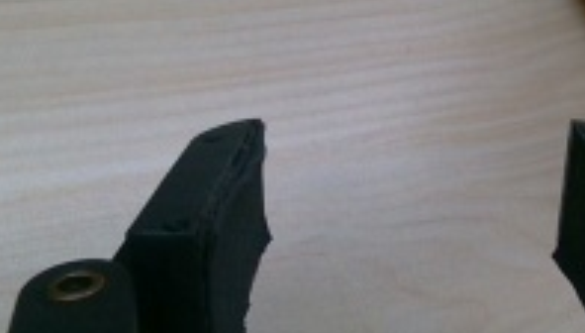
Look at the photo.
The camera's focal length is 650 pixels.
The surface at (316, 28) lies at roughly 20.1 cm from the camera.
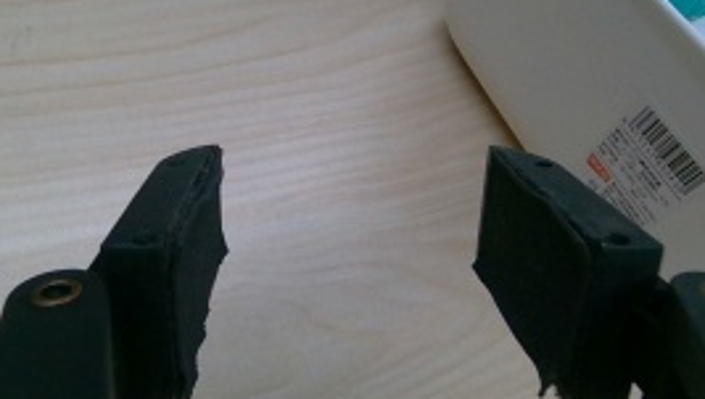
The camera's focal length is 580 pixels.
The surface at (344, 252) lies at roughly 19.2 cm from the camera.
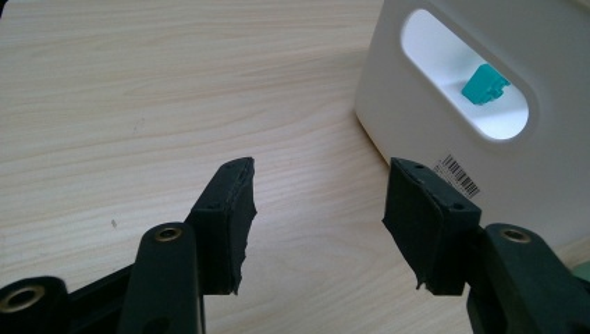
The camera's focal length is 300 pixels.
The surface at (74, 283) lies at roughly 16.3 cm from the camera.
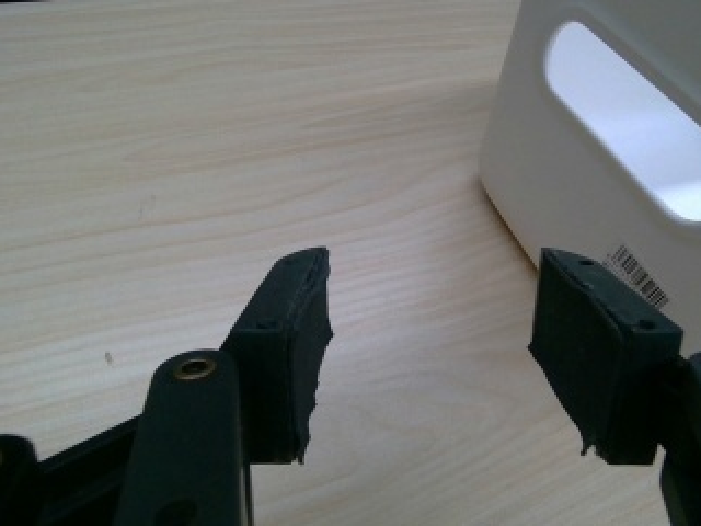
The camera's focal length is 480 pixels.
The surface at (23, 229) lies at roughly 23.5 cm from the camera.
